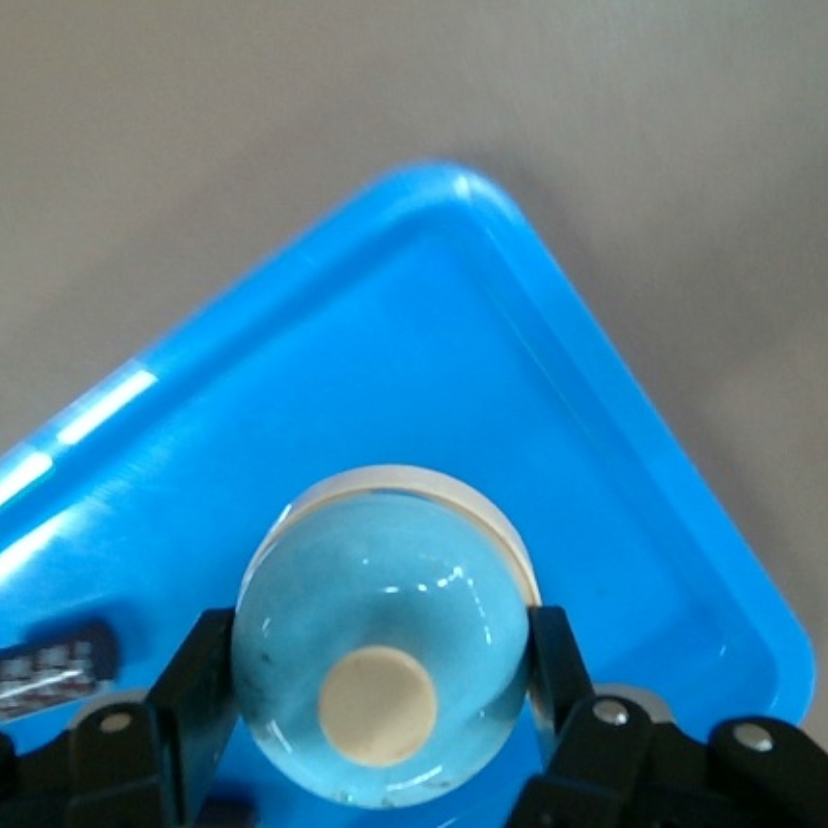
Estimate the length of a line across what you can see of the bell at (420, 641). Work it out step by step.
True span ≈ 5.3 cm
Edge pixels: (234, 617), (525, 655)
Span in the image = √((525 - 234)² + (655 - 617)²) = 293 px
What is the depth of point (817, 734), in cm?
32.1
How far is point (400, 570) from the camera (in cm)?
12.8
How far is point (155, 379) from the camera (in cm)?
26.8
